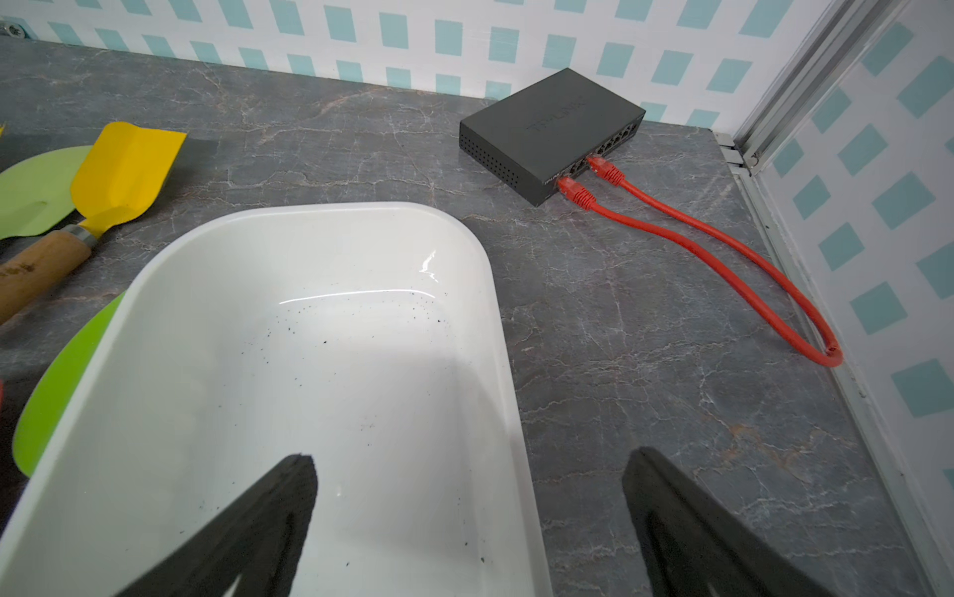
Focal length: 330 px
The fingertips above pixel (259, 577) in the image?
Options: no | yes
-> yes
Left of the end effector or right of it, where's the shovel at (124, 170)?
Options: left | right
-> left
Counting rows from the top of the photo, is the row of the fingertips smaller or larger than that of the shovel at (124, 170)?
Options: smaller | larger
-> larger
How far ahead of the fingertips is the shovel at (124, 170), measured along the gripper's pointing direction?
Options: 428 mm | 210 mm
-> 210 mm
